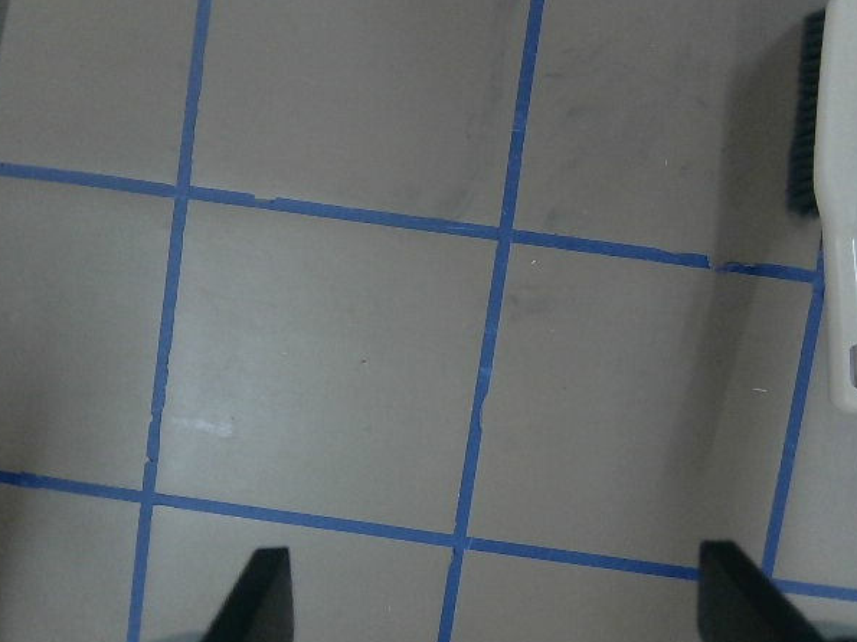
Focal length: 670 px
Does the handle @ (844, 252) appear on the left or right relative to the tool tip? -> right
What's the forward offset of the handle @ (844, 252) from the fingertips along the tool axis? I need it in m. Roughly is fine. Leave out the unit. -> 0.29
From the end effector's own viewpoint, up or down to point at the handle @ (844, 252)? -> up
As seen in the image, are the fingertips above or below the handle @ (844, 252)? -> below
